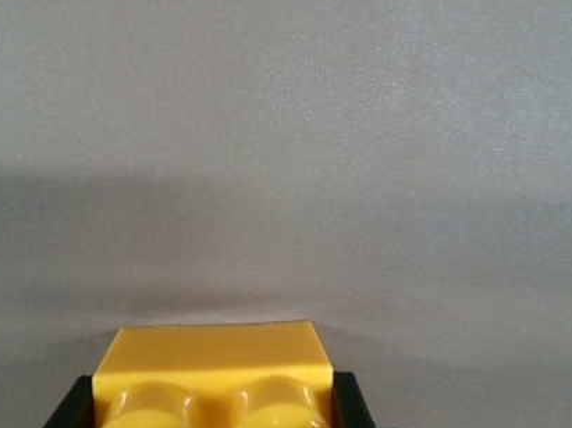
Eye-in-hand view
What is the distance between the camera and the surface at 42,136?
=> About 160 millimetres
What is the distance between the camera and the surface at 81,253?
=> About 166 millimetres
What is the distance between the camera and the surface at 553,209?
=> About 185 millimetres
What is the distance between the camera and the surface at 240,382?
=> About 139 millimetres
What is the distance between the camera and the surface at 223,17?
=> About 164 millimetres
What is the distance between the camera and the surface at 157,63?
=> About 163 millimetres
